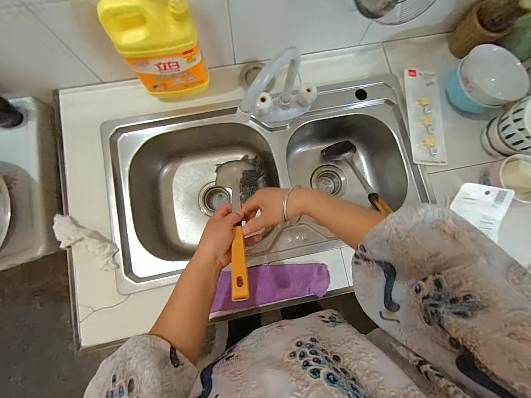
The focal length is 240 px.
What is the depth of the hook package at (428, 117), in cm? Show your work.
Opposite edges: (419, 69), (430, 165)
Real size ≈ 24.2 cm
Apparent size = √((430 - 419)² + (165 - 69)²) = 97 px
Distance = focal length · real size / apparent size = 240 · 24.2 / 97 = 59.9 cm
